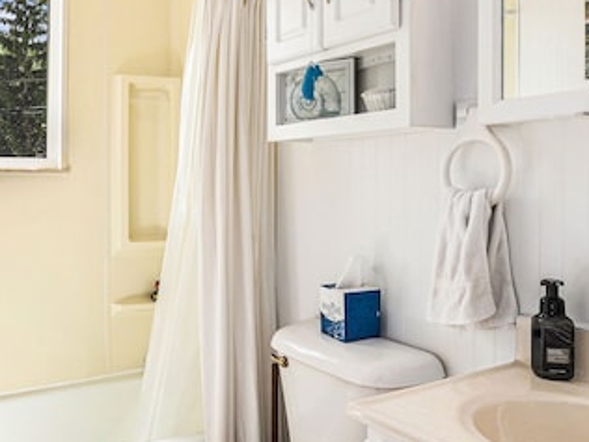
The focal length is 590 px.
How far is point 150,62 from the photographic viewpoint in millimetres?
2681

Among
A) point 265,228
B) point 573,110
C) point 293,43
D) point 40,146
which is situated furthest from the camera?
point 40,146

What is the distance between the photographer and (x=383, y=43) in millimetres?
1482

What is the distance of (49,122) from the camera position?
2.46 m

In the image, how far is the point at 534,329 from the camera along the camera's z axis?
1.32 metres

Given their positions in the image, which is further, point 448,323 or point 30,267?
point 30,267

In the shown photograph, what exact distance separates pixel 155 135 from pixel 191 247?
92 cm

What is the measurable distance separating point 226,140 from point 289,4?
1.54 ft

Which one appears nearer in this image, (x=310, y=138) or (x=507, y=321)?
(x=507, y=321)

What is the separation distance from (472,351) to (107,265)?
1.67 m

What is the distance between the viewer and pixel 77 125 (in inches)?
98.2

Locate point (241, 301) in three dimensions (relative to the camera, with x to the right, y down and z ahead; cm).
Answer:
(-18, 26, 196)

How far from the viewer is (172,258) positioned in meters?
2.00

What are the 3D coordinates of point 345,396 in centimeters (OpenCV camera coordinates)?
(12, 44, 154)

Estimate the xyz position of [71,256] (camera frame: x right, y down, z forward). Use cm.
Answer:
(-99, 16, 251)

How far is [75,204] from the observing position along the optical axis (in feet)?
8.25

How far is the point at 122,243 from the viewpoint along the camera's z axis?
260cm

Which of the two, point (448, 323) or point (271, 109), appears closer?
point (448, 323)

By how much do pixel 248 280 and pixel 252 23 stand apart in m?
0.87

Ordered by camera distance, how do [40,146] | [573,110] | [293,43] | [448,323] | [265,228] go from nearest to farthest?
1. [573,110]
2. [448,323]
3. [293,43]
4. [265,228]
5. [40,146]

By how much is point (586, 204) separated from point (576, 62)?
1.02ft

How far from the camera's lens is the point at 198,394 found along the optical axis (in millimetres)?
2022

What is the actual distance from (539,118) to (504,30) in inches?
7.9
